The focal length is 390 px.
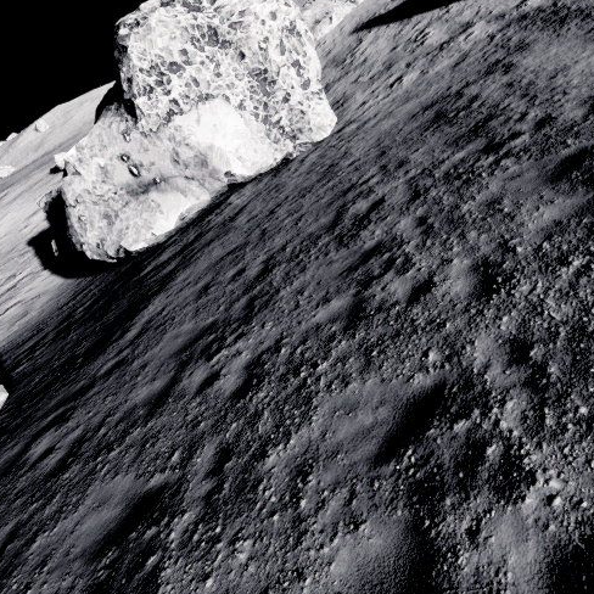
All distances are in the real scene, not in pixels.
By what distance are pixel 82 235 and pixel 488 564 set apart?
801 inches

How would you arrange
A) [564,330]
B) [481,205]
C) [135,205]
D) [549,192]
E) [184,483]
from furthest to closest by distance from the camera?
[135,205] > [481,205] > [549,192] > [184,483] > [564,330]

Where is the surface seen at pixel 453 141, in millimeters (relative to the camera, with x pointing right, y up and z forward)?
(4227, 4179, 10286)

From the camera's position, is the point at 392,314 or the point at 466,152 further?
the point at 466,152

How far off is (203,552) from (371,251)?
5.81 metres

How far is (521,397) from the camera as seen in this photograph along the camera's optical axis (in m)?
3.95

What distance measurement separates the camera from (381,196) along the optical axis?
988 centimetres

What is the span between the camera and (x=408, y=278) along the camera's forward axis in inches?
260

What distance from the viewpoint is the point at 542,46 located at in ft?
41.6

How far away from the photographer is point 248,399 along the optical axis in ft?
20.4

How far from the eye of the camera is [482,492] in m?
3.45

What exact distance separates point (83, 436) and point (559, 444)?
27.2ft

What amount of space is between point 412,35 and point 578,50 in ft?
47.8

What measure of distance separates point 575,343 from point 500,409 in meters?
1.14

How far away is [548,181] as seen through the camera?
674cm

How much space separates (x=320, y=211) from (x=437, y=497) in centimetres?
882

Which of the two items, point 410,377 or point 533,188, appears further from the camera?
point 533,188

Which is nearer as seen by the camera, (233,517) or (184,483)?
(233,517)

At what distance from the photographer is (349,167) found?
42.5 feet

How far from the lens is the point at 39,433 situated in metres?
9.30

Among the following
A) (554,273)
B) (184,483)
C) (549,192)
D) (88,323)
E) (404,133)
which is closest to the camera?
(554,273)

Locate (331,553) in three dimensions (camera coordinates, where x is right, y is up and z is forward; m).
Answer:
(0.34, -2.46, 3.71)

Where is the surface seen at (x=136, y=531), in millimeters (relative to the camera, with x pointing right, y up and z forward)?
(-2094, -3087, 5235)
